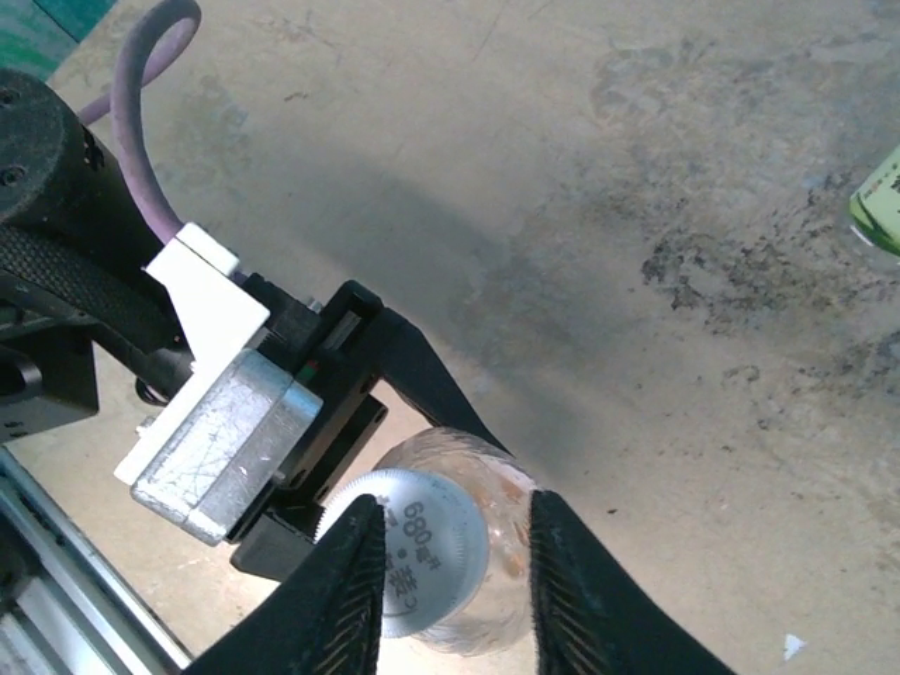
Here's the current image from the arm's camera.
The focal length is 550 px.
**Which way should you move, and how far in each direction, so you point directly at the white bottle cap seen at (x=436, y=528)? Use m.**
left 0.004 m, down 0.006 m

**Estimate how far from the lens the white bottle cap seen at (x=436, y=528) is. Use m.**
0.102 m

